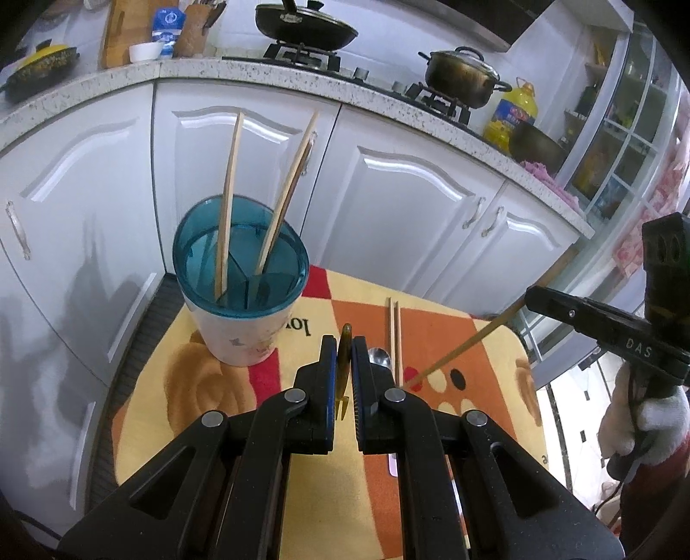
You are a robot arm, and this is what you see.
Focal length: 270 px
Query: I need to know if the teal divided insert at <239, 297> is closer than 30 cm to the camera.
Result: yes
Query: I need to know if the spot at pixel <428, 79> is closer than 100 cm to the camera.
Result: yes
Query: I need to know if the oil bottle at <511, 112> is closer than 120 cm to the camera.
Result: yes
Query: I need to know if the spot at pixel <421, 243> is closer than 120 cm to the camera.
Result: yes
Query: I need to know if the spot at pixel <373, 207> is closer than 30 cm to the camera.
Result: no
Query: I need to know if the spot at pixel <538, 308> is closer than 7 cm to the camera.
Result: no
